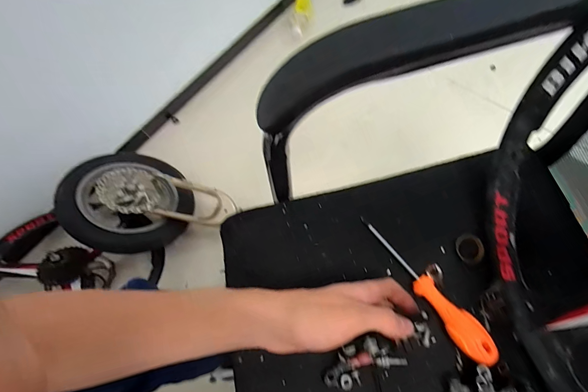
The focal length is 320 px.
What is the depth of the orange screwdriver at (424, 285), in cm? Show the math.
Edges: (361, 219), (499, 358)
Actual size parallel to the image plane ≈ 21.8 cm
Size in pixels = √((499 - 361)² + (358 - 219)²) = 196 px
Distance = focal length × actual size / size in pixels = 320 × 21.8 / 196 = 35.6 cm
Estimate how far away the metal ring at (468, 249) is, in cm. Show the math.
Edges: (469, 233), (469, 265)
Actual size parallel to the image plane ≈ 3.7 cm
Size in pixels = 265 - 233 = 32 px
Distance = focal length × actual size / size in pixels = 320 × 3.7 / 32 = 37.0 cm
